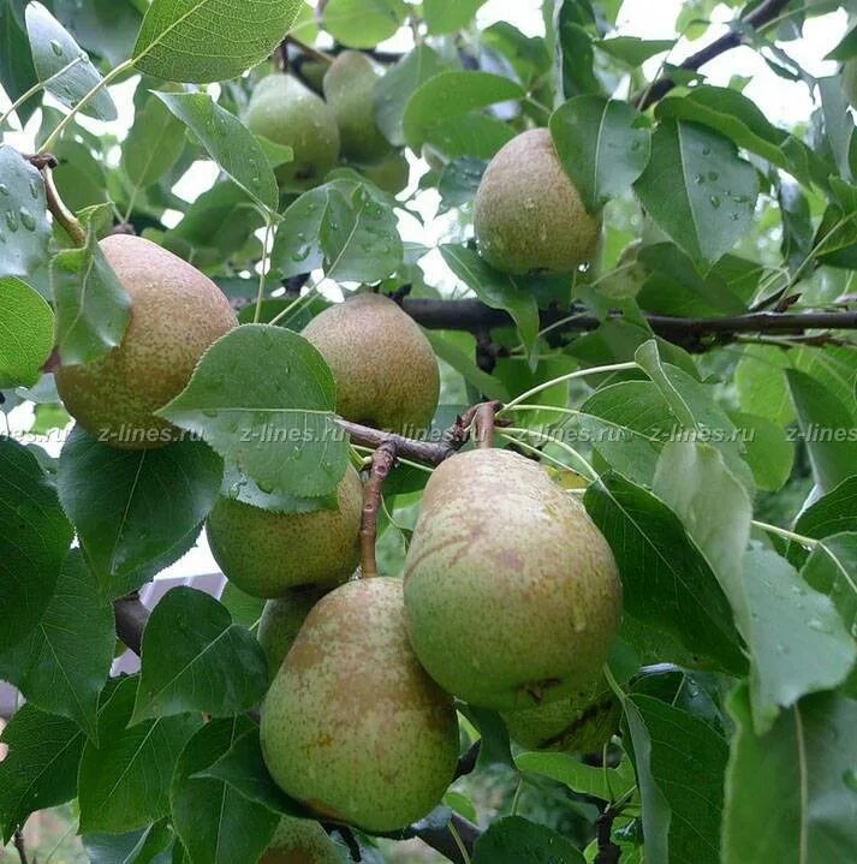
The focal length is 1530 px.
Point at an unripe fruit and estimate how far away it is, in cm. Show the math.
Location: (359, 715)
Edge pixels: (343, 585), (376, 830)
Span in pixels = √((376 − 343)² + (830 − 585)²) = 247 px
Real span ≈ 7.9 cm
Distance from the camera = focal length × real span / span in pixels = 1530 × 7.9 / 247 = 48.9 cm
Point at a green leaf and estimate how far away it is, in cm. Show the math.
Location: (664, 570)
Edge pixels: (599, 481), (733, 668)
Span in pixels = √((733 − 599)² + (668 − 481)²) = 230 px
Real span ≈ 7.7 cm
Distance from the camera = focal length × real span / span in pixels = 1530 × 7.7 / 230 = 51.2 cm
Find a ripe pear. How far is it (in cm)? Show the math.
Location: (509, 584)
Edge pixels: (475, 452), (537, 704)
Span in pixels = √((537 − 475)² + (704 − 452)²) = 260 px
Real span ≈ 8.1 cm
Distance from the camera = focal length × real span / span in pixels = 1530 × 8.1 / 260 = 47.7 cm
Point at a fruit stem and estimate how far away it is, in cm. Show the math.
Location: (374, 504)
Edge pixels: (363, 577), (387, 439)
Span in pixels = √((387 − 363)² + (577 − 439)²) = 140 px
Real span ≈ 5.1 cm
Distance from the camera = focal length × real span / span in pixels = 1530 × 5.1 / 140 = 55.7 cm
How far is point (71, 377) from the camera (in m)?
0.511
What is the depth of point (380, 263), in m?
0.693
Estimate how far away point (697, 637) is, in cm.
50.8
